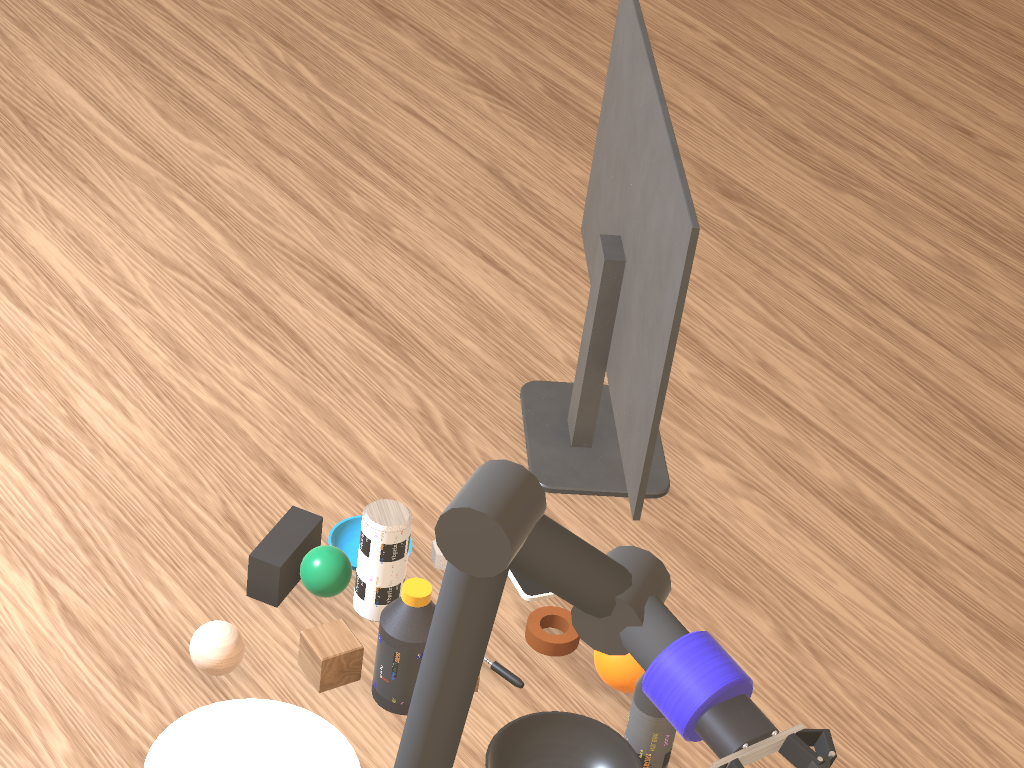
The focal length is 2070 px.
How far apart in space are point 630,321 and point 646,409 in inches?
6.25

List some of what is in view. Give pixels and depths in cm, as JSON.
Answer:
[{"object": "block", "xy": [330, 655], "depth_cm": 210.8}]

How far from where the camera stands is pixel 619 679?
2151 millimetres

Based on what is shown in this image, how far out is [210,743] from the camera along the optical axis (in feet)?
6.705

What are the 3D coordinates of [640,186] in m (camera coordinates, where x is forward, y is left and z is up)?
(2.311, -0.144, 0.221)

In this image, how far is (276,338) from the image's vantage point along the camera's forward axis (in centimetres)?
264.2

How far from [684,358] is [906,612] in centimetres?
52.0

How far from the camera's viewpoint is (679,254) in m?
2.074

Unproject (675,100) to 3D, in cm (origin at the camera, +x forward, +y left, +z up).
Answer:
(332.7, -26.3, 45.6)

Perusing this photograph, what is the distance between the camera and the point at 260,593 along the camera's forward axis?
222.8 cm

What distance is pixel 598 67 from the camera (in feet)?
11.120

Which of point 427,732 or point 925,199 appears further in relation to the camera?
point 925,199

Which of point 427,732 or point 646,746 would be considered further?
point 646,746

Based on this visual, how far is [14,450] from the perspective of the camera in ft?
7.847

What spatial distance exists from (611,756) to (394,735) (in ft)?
0.724

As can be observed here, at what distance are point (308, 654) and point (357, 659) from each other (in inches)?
2.00

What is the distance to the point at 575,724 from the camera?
6.846 feet
